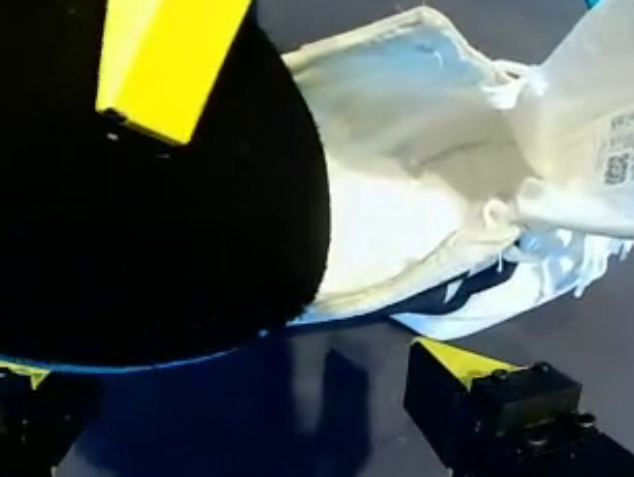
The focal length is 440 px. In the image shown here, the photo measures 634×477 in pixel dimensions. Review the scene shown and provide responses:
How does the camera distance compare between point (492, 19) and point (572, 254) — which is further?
point (492, 19)

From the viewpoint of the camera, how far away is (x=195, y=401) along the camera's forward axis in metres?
0.19

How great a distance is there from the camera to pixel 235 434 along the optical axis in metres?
0.19

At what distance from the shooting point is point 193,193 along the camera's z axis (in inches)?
2.81

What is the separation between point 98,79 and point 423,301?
5.47 inches

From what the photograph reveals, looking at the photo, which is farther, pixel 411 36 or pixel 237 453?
pixel 237 453

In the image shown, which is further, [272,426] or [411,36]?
[272,426]

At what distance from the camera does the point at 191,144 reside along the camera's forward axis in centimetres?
7.0

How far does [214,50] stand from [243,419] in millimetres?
169

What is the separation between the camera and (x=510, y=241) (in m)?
0.12

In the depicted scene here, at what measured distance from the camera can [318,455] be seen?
0.630 ft

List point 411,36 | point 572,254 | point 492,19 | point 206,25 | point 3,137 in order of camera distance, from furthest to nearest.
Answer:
point 492,19 > point 572,254 > point 411,36 > point 206,25 > point 3,137

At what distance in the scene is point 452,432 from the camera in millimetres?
95

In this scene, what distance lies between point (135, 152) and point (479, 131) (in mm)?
124

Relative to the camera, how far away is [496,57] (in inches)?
10.12

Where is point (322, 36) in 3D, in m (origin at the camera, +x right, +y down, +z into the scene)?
(0.005, -0.116, 0.233)

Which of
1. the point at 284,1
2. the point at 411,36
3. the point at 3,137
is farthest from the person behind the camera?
the point at 284,1

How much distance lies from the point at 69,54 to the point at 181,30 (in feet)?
0.06

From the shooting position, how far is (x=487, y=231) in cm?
11.6

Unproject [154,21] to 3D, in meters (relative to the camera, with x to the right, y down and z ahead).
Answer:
(-0.023, -0.031, 0.055)

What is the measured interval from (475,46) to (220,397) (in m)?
0.26

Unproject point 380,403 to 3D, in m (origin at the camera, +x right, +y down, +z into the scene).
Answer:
(0.033, 0.081, 0.202)

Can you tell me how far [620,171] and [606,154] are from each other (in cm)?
1.1
